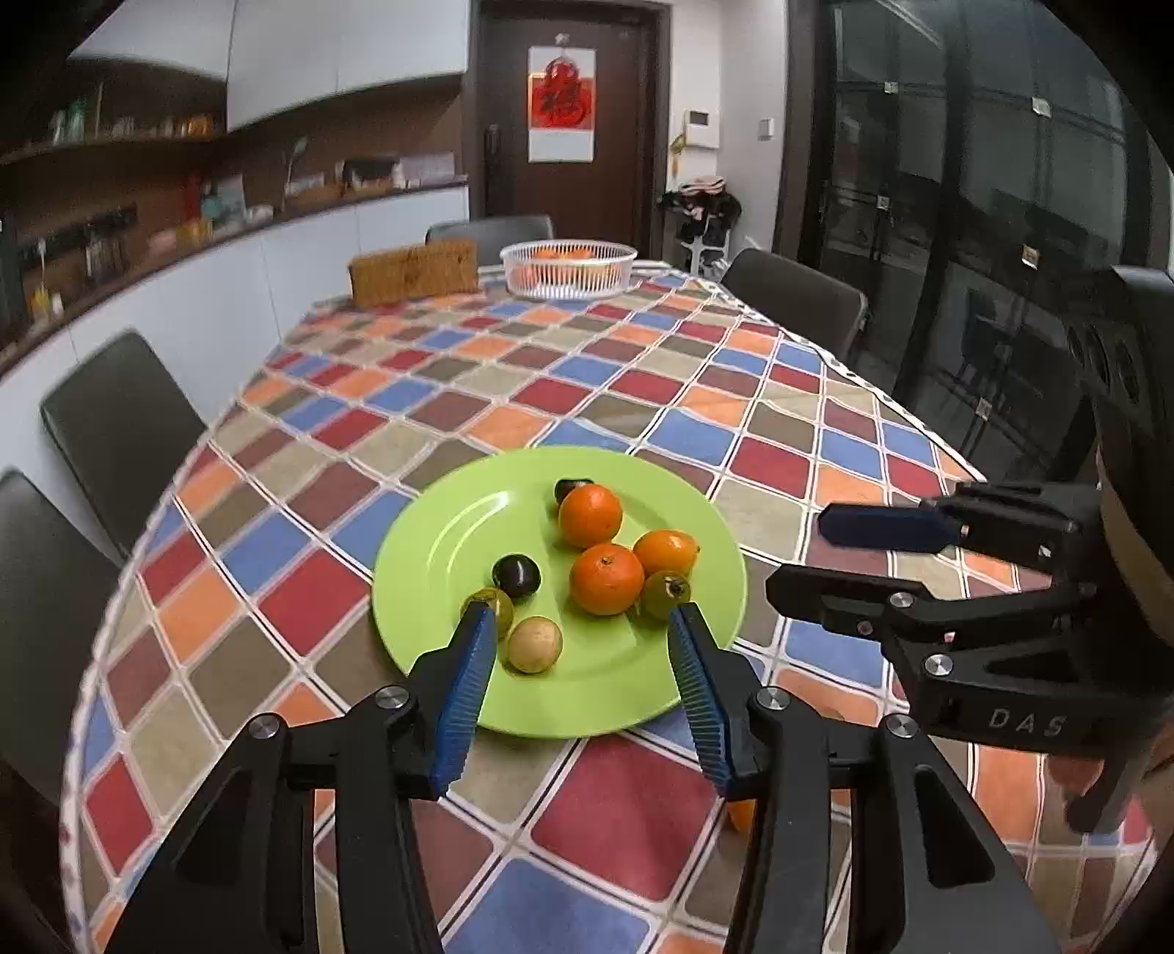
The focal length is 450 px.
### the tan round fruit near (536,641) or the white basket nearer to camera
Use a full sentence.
Of the tan round fruit near (536,641) and the white basket, the one in front from the camera's view is the tan round fruit.

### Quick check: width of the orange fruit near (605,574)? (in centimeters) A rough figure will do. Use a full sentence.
The physical width of the orange fruit near (605,574) comes out to 4 centimeters.

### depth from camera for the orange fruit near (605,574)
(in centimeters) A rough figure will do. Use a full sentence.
In camera coordinates, the orange fruit near (605,574) has a depth of 23 centimeters.

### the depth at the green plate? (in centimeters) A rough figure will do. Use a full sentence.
Along the camera's viewing axis, the green plate is 21 centimeters out.

